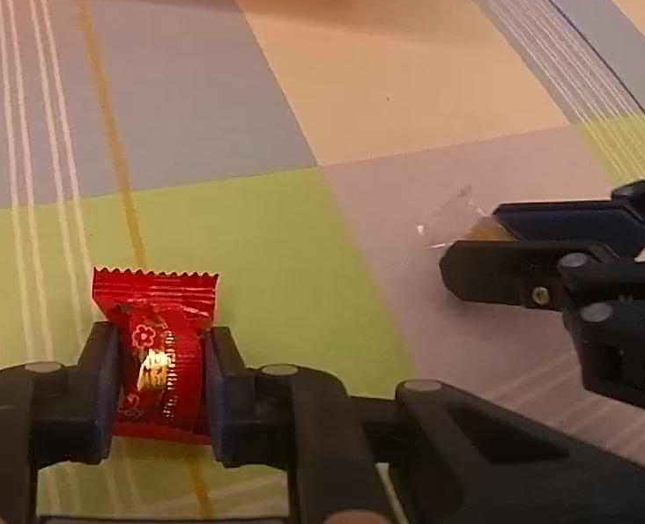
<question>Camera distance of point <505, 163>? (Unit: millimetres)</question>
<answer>The depth is 272 mm.</answer>
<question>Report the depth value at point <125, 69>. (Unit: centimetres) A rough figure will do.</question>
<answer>24 cm from the camera.</answer>
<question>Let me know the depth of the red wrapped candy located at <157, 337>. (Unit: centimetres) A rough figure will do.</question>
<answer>The red wrapped candy located at <157, 337> sits about 15 cm away.</answer>
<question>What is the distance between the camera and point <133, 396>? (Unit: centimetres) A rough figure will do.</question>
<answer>I'd estimate 14 cm.</answer>
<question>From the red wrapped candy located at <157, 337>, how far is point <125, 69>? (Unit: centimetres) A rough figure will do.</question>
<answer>Close to 13 cm.</answer>
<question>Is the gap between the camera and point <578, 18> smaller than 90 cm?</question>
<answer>yes</answer>
